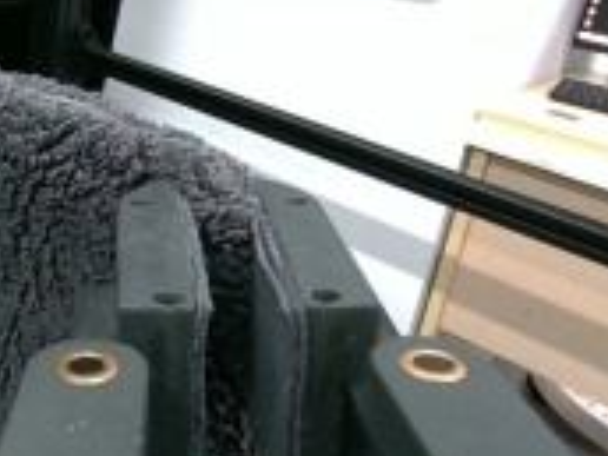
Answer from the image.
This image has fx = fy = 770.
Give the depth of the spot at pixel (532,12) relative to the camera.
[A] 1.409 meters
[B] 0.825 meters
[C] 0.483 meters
A
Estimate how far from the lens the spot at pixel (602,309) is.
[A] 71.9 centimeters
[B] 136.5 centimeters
B
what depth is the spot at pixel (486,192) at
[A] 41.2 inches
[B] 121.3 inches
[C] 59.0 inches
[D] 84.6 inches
A
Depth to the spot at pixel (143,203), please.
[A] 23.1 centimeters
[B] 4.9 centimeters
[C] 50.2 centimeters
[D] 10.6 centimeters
D
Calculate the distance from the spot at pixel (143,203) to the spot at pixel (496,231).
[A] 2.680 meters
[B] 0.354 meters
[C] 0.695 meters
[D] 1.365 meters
D
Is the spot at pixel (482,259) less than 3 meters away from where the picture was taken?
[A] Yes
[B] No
A
